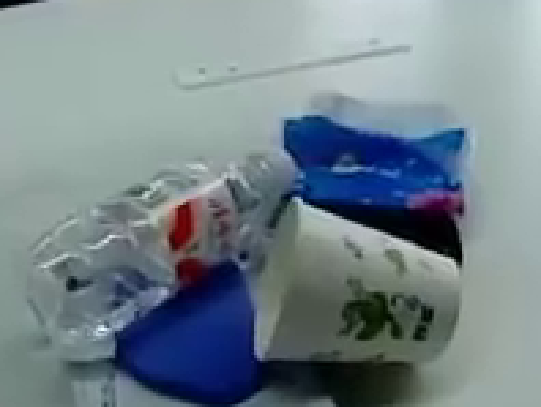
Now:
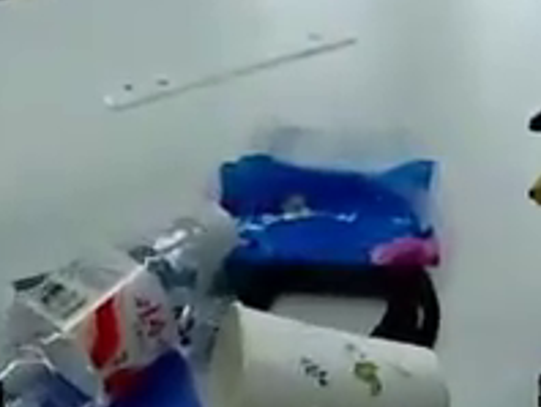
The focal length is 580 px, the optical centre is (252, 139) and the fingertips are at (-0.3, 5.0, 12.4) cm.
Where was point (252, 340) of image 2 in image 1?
[305, 220]
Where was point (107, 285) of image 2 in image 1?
[189, 189]
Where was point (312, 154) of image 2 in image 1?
[363, 120]
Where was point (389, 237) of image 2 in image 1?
[423, 189]
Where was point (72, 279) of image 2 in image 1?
[158, 184]
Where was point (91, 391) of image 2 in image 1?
[159, 279]
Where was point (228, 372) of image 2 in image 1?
[281, 253]
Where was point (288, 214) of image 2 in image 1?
[339, 168]
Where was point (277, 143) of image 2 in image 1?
[333, 108]
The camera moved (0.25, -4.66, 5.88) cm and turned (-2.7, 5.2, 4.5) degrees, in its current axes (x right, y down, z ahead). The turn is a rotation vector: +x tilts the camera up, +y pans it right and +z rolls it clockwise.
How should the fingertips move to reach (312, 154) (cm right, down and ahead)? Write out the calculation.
Same point in image 1: (363, 120)
Lens distortion: small
Corrected for the turn = (363, 120) rotated by (2.7, -5.2, -4.5) degrees = (307, 86)
Disparity in y = 86 − 154 = -68 px
Pixels from centre = 86 − 139 = -53 px
Depth = (focal length × move down − pixels from centre × move ahead) / disparity = (580 × (-4.66) − (-53) × 5.88) / (-68) = (-2702.8 − (-311.64)) / (-68) = -2391.16 / (-68) = 35.2 cm
Right of the camera = (x − centre x) × depth / focal length = (312 − 252) × 35.2 / 580 = 3.6 cm
Down from the camera = (y − centre y) × depth / focal length = (154 − 139) × 35.2 / 580 = 0.9 cm
Offset = (right, down, depth) − fingertips = (3.6, 0.9, 35.2) − (-0.3, 5.0, 12.4) = (3.9, -4.1, 22.8) cm
Would closing now pinch that exact spot? no
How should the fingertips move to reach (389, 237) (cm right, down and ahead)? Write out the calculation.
Same point in image 1: (423, 189)
Lens distortion: small
Corrected for the turn = (423, 189) rotated by (2.7, -5.2, -4.5) degrees = (369, 150)
Disparity in y = 150 − 237 = -87 px
Pixels from centre = 150 − 139 = 11 px
Depth = (focal length × move down − pixels from centre × move ahead) / disparity = (580 × (-4.66) − 11 × 5.88) / (-87) = (-2702.8 − 64.68) / (-87) = -2767.48 / (-87) = 31.8 cm
Right of the camera ≈ 7.7 cm
Down from the camera ≈ 5.5 cm
Offset = (right, down, depth) − fingertips = (7.7, 5.5, 31.8) − (-0.3, 5.0, 12.4) = (8.0, 0.5, 19.4) cm
Would closing now pinch that exact spot? no
